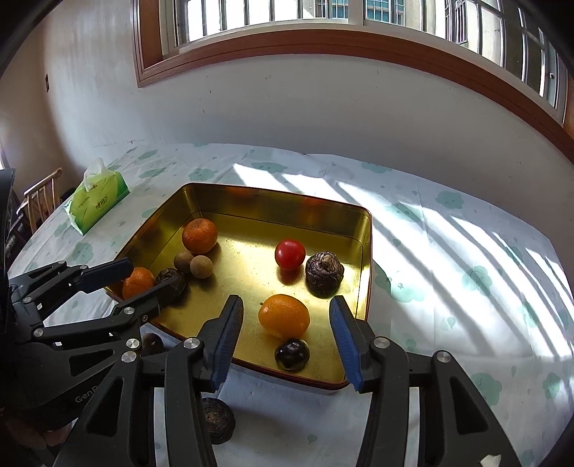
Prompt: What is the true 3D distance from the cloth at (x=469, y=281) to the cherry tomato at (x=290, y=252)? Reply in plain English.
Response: Looks like 0.229 metres.

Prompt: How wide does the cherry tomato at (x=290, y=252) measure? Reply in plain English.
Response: My estimate is 0.030 metres.

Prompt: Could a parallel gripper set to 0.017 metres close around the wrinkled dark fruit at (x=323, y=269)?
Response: No.

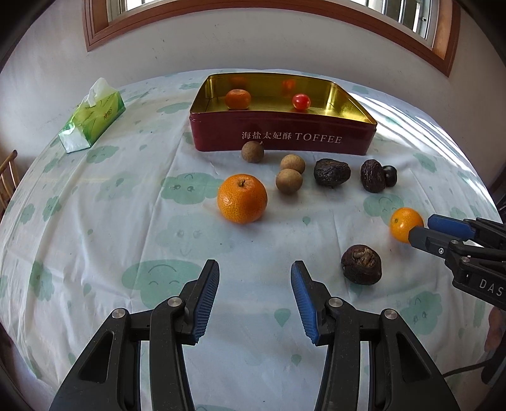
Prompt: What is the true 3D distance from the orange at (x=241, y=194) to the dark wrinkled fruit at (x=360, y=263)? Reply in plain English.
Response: Looks like 0.105 metres.

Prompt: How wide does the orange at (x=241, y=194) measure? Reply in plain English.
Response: My estimate is 0.040 metres.

